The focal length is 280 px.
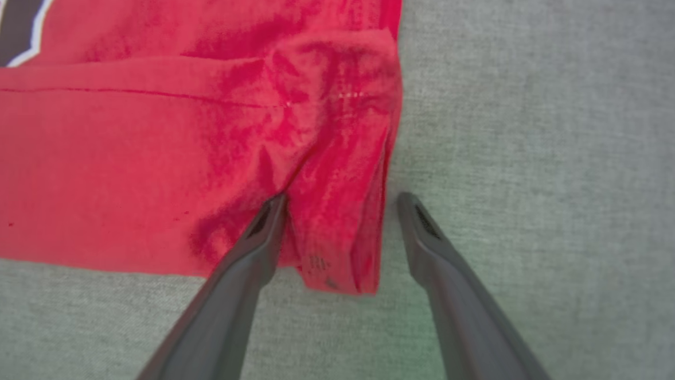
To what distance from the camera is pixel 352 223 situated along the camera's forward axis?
0.09 metres

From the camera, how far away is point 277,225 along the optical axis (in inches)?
3.56

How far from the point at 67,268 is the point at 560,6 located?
0.694 feet

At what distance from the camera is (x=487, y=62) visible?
10.0cm

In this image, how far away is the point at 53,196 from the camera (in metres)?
0.10

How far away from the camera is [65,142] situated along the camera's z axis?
0.10 m

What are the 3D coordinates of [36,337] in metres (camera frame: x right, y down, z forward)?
(-0.121, 0.059, 0.106)

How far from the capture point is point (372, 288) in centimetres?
9.8

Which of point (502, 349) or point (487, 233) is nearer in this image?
point (502, 349)

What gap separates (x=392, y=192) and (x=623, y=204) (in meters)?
0.09

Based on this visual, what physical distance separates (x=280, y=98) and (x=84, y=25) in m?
0.08

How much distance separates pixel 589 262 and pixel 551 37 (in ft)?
0.28

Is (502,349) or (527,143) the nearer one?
(502,349)

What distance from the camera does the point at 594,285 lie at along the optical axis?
10.1 cm

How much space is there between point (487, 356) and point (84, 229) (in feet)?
0.44

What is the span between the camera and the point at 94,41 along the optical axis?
0.319 feet

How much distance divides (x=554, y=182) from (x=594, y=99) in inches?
1.38

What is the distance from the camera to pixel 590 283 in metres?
0.10

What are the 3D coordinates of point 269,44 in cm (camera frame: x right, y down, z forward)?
(-2.4, -5.1, 9.7)

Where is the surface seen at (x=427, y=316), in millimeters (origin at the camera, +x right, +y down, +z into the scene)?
(33, 46, 103)

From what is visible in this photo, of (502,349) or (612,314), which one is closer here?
(502,349)
